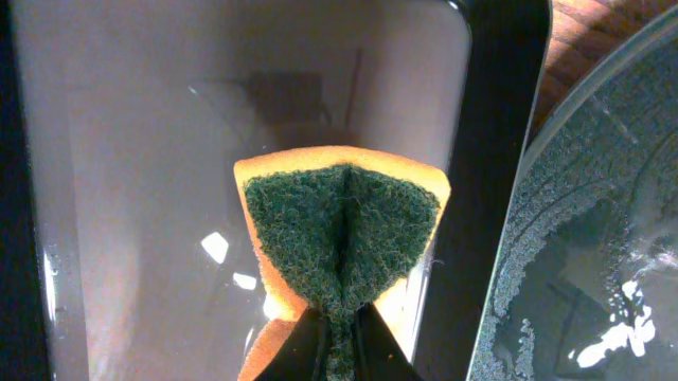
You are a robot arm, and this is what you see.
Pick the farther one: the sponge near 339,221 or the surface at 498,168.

the surface at 498,168

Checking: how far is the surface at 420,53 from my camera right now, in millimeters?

I'd estimate 148 mm.

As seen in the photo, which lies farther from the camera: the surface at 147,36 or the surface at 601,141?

The surface at 601,141.

